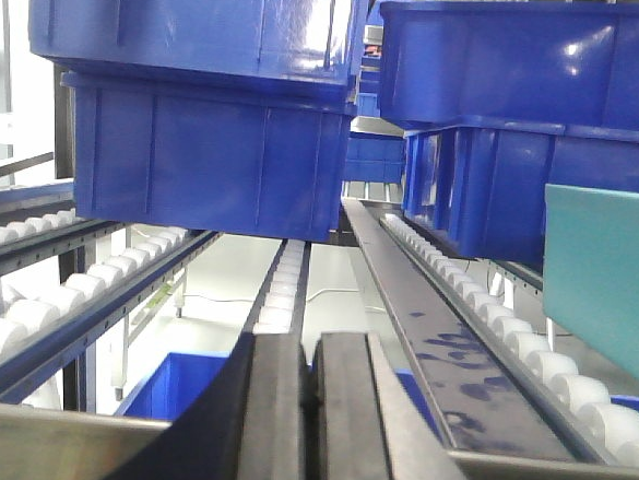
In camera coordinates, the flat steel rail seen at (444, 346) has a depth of 33.3 cm.
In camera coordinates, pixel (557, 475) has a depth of 17.8 cm.
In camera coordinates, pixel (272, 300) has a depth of 45.8 cm.
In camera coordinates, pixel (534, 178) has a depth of 66.8 cm.
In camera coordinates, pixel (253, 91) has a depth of 58.5 cm.
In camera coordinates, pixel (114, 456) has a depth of 18.2 cm.
